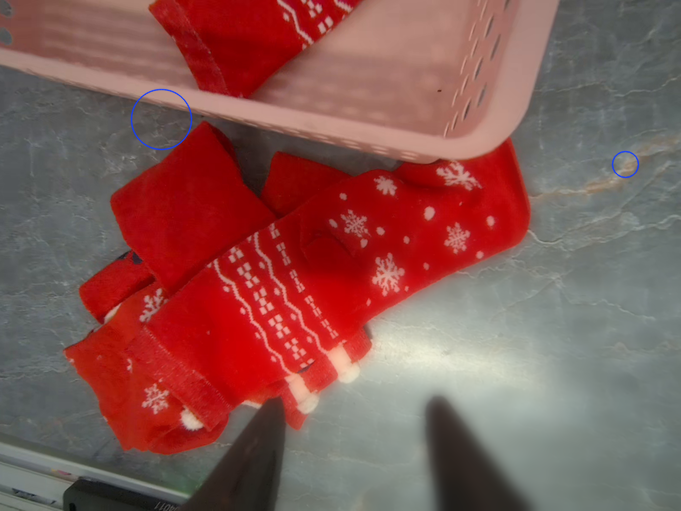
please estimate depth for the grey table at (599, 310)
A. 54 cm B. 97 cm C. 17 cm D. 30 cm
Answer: C. 17 cm
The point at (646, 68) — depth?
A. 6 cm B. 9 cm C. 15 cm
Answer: C. 15 cm
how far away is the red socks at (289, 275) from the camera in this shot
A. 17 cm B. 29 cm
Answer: A. 17 cm
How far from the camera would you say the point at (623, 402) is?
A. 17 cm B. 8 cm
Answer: A. 17 cm
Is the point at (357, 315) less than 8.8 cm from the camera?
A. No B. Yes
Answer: A. No
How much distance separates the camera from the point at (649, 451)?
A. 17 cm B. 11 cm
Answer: A. 17 cm
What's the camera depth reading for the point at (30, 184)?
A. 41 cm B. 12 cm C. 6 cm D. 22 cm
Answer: D. 22 cm
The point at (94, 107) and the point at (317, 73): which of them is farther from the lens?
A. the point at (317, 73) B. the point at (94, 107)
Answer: B. the point at (94, 107)
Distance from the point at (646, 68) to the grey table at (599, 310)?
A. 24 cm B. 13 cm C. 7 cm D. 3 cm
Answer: B. 13 cm
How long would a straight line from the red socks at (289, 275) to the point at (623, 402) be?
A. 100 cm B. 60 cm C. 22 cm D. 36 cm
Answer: C. 22 cm
